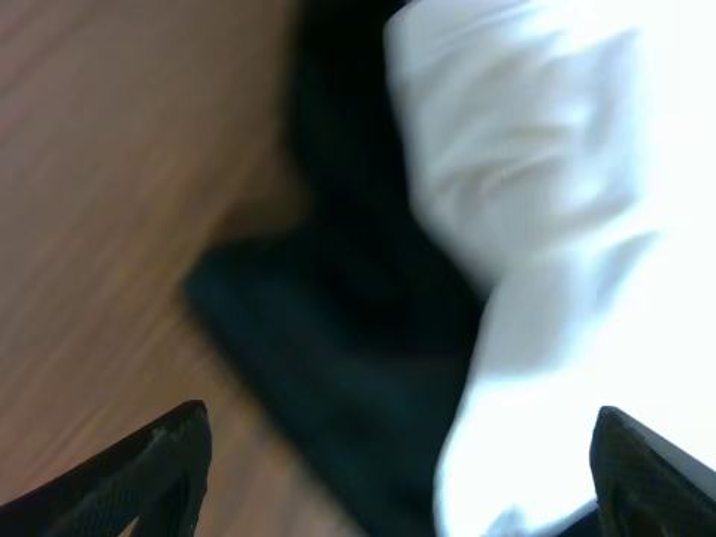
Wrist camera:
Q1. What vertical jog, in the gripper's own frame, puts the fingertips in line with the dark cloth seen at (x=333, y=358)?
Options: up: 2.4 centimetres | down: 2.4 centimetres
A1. down: 2.4 centimetres

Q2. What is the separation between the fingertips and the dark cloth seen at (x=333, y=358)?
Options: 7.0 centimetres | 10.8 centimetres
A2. 7.0 centimetres

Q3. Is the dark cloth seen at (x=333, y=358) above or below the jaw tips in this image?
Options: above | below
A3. above

